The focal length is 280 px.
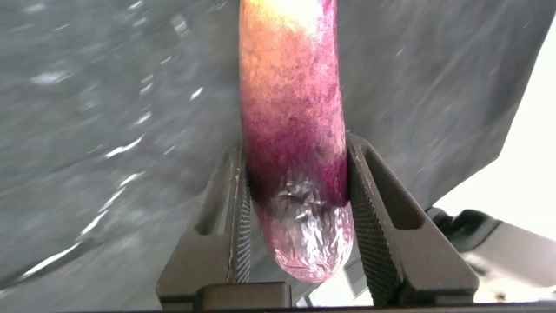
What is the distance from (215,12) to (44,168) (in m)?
0.13

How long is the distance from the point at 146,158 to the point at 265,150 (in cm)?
11.8

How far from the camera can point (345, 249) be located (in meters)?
0.12

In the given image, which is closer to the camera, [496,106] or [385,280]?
[385,280]

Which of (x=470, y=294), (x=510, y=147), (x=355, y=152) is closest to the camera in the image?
(x=470, y=294)

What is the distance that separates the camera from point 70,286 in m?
0.19

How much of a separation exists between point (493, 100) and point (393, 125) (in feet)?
0.76

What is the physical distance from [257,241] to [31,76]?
0.688 feet

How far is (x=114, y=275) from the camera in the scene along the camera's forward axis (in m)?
0.20

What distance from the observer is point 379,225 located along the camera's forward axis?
7.8 centimetres

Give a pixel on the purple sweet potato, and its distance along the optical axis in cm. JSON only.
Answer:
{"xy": [294, 130], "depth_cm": 8.6}

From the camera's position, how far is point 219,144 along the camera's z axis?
0.20m

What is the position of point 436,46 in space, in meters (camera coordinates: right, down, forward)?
(0.172, -0.114, 0.291)

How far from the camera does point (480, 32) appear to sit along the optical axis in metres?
0.32

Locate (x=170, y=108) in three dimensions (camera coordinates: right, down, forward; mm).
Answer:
(-63, -29, 175)

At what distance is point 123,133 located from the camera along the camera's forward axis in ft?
0.55

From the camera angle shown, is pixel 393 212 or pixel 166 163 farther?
pixel 166 163

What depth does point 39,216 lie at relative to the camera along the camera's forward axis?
0.16m
